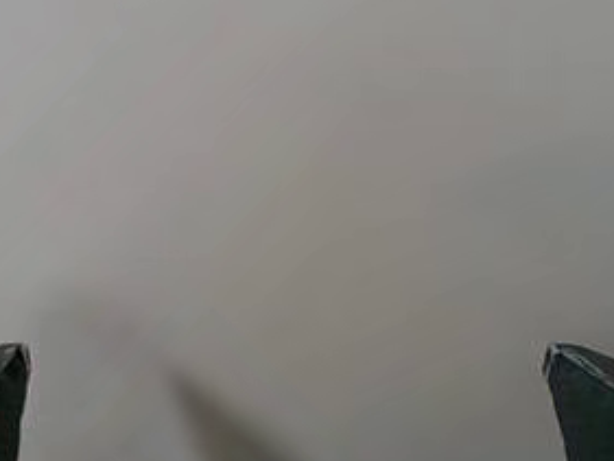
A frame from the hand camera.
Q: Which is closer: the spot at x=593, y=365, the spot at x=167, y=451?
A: I'd say the spot at x=593, y=365.
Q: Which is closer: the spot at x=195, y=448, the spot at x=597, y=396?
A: I'd say the spot at x=597, y=396.
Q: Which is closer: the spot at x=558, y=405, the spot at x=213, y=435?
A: I'd say the spot at x=558, y=405.
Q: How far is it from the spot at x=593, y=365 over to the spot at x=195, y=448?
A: Best guess: 72 millimetres.
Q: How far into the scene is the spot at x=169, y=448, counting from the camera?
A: Approximately 150 millimetres.
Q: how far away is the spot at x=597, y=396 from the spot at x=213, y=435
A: Best guess: 69 millimetres.
